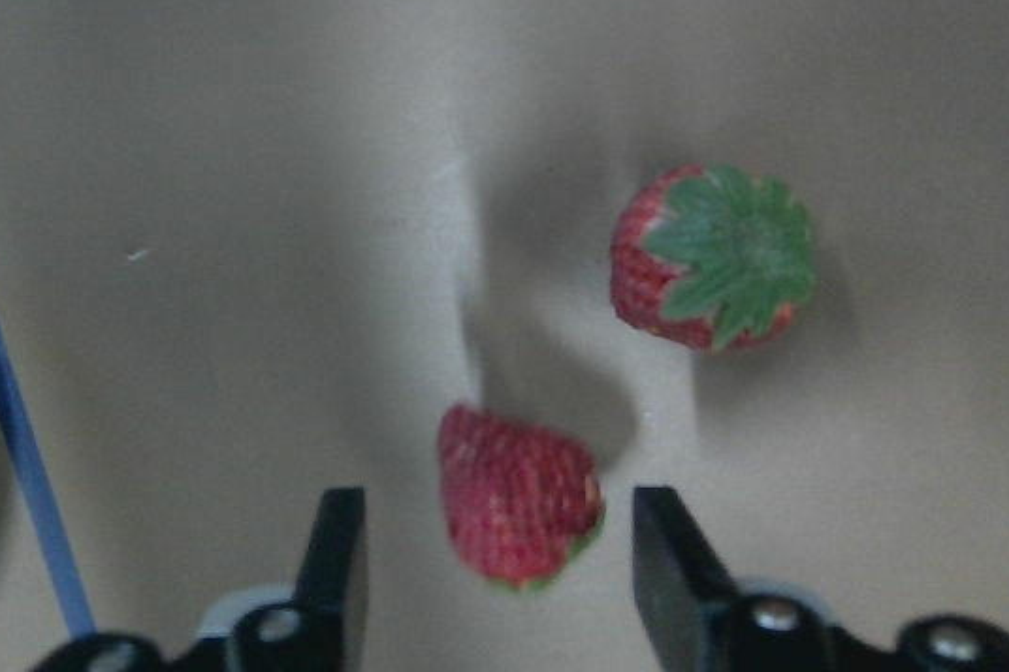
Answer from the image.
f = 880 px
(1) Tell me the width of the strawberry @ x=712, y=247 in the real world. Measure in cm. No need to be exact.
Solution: roughly 3 centimetres
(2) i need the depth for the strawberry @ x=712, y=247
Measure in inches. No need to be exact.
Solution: roughly 5 inches
